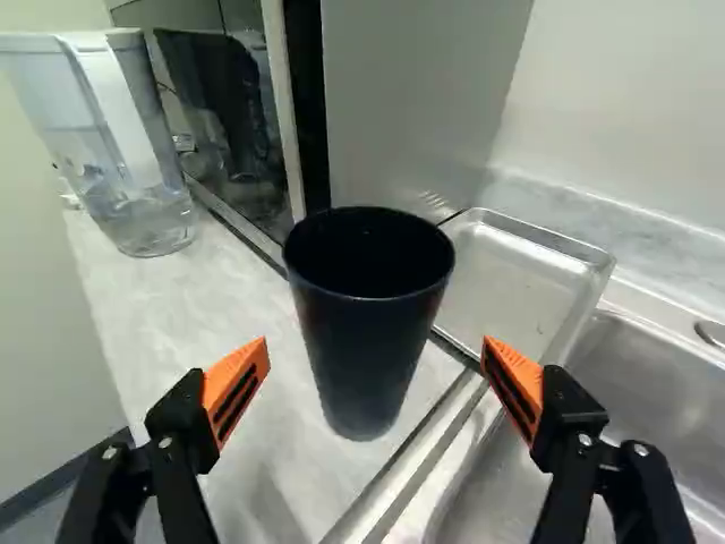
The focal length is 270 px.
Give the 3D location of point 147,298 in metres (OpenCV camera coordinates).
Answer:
(-0.280, 0.020, 0.331)

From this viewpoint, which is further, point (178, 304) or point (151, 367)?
point (178, 304)

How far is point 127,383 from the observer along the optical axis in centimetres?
24.0

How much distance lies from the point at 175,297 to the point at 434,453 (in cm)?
34.3

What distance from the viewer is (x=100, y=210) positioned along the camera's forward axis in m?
0.324

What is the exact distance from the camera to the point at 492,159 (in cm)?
50.4

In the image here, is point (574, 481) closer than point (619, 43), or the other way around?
point (574, 481)

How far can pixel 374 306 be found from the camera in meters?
0.106

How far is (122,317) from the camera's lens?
301 millimetres

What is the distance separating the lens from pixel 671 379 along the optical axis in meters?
0.321

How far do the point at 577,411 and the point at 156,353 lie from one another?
1.134 feet

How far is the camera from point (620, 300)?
0.358 meters

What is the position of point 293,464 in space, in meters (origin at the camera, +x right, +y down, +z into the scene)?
(-0.061, 0.141, 0.208)

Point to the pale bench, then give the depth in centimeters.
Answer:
(141, 295), 33.4 centimeters

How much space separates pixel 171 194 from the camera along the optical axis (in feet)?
1.158

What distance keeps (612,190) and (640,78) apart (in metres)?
0.147

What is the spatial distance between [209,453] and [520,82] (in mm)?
597

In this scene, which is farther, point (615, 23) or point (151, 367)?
point (615, 23)
